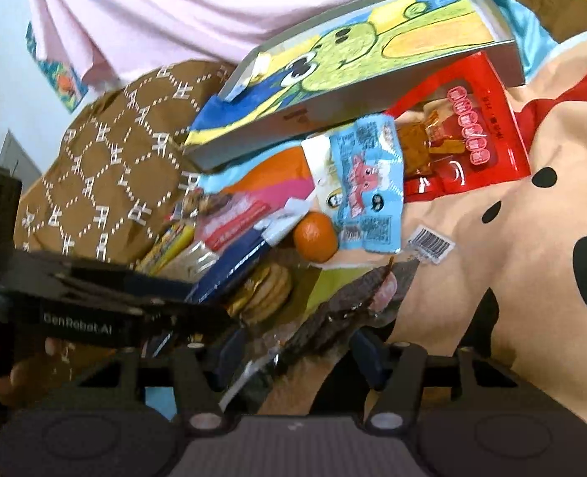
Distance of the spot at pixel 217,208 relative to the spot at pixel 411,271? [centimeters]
17.0 centimetres

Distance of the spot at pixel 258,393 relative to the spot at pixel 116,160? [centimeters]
40.7 centimetres

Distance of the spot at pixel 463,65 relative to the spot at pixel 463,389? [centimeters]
18.0 centimetres

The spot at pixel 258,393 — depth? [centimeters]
15.3 centimetres

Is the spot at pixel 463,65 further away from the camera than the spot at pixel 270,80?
No

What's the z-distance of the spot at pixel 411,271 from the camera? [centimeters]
16.1 centimetres

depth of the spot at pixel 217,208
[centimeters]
26.0 centimetres

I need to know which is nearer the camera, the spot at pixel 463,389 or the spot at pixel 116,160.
The spot at pixel 463,389

